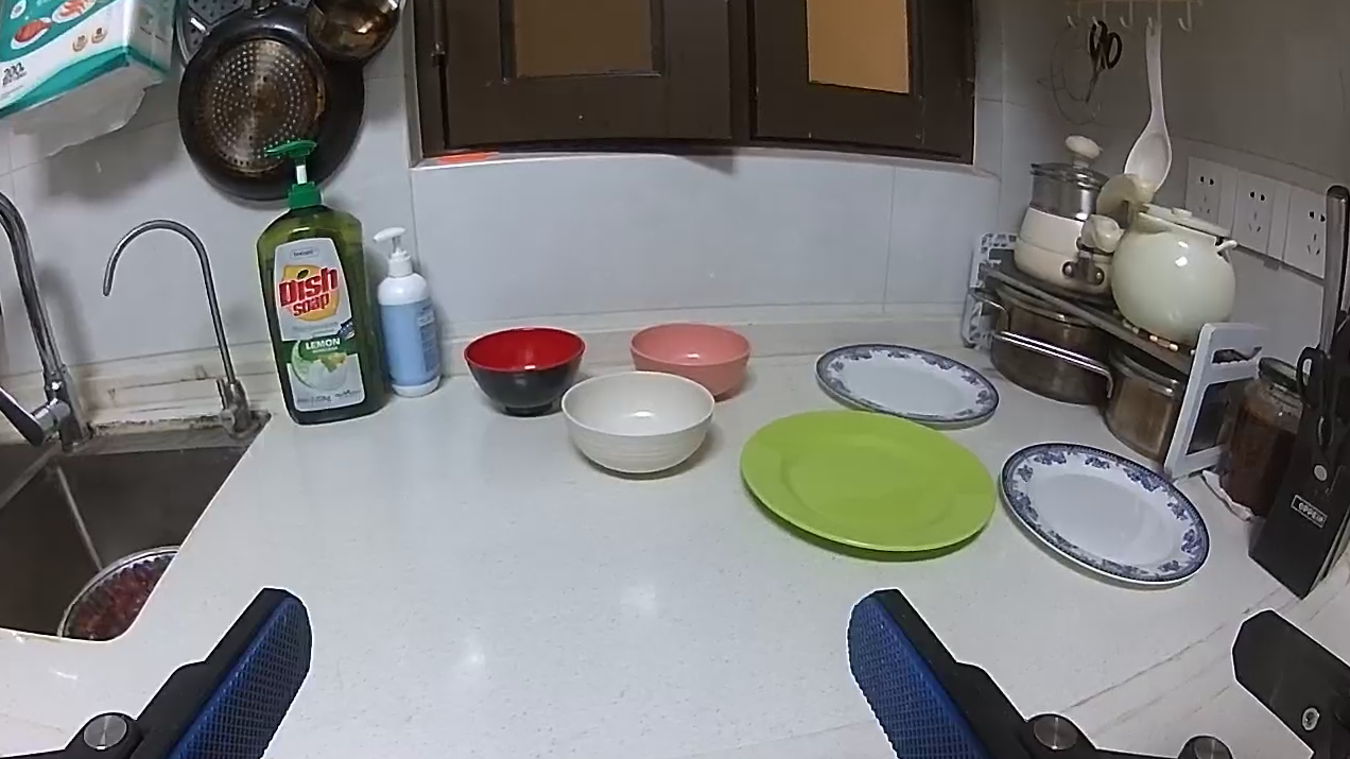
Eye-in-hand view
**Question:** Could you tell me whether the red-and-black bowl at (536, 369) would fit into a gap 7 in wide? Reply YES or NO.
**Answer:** YES.

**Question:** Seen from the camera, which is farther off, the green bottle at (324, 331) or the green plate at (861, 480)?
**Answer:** green bottle

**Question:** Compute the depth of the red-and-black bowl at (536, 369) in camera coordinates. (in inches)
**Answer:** 22.9

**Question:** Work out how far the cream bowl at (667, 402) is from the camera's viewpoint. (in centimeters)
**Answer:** 57.8

